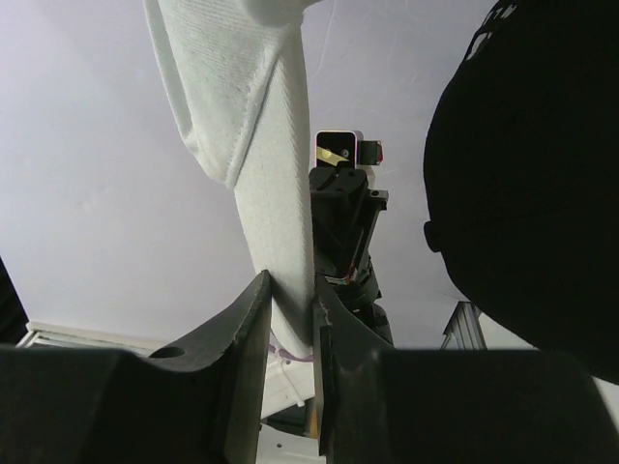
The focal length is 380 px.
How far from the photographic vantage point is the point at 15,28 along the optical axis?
49.8 cm

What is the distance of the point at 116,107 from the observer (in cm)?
55.3

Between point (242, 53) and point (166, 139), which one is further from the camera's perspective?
point (166, 139)

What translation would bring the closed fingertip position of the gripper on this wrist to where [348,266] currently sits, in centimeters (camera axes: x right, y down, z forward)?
(3.6, 0.5, 14.3)

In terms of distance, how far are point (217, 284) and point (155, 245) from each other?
0.141 metres

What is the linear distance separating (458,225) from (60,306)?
971 mm

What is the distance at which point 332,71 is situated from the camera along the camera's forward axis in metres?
0.479

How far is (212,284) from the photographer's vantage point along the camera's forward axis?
762mm

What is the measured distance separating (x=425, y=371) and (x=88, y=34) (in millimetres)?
614

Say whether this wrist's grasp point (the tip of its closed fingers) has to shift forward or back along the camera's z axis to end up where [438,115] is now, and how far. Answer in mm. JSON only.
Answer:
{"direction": "forward", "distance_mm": 27}

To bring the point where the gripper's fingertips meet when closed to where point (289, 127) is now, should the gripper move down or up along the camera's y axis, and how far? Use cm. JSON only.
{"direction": "up", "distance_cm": 4.7}

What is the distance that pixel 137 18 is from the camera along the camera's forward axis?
470mm

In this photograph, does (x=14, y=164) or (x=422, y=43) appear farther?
(x=14, y=164)

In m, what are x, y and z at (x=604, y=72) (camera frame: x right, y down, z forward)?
(0.085, -0.047, 0.108)

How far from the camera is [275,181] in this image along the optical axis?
11.5 centimetres

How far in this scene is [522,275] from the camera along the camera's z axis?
0.145 metres

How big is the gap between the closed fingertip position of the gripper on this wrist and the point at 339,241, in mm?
153

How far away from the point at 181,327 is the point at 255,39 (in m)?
0.857

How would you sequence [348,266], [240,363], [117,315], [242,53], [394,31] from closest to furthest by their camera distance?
[240,363] < [242,53] < [348,266] < [394,31] < [117,315]

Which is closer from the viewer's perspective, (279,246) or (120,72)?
(279,246)

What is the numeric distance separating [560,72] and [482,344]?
588mm

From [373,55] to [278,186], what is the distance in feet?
1.353

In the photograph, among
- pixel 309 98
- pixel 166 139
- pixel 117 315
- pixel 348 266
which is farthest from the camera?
pixel 117 315

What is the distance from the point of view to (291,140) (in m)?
0.106

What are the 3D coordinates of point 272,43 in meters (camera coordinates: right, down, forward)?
(-0.009, -0.048, 0.094)

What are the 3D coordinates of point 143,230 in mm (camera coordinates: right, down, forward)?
(-307, -13, 698)

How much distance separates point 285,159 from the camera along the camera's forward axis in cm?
10.9
